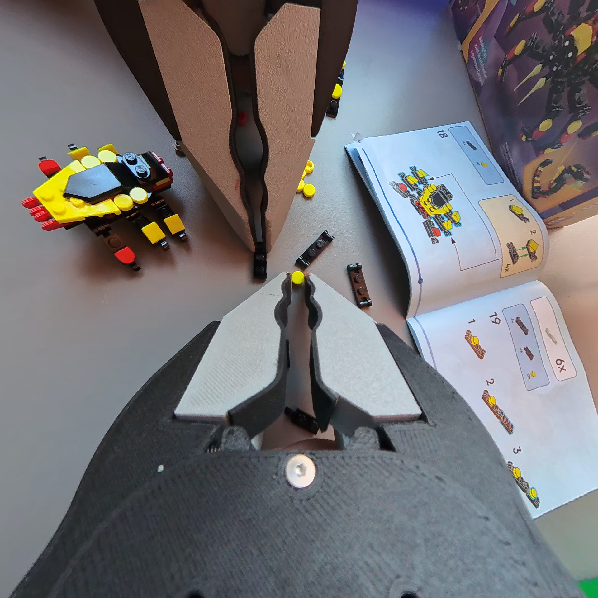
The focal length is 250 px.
Which would the camera see as farther away: the spot at pixel (129,572) or the spot at pixel (23,500)? The spot at pixel (23,500).
How far off is the spot at pixel (14,323) from whoever took this picture? Report lengths in cm. 13.5 centimeters.
Estimate the real-world distance between the spot at pixel (129,572) and the spot at pixel (200,291). Report lengths in cm. 12.5 centimeters.
distance camera the spot at pixel (7,379)
Report lengths in cm. 13.1 centimeters.
For this image, determine the depth of the spot at pixel (81,130). Report lengths in cm. 15.6 centimeters.
What's the distance from my viewpoint to the spot at pixel (158,176)? Report lengths in cm. 13.8 centimeters.
From this vantage point, how far off is the spot at pixel (200,291)? Report lengths in cm. 15.0 centimeters.
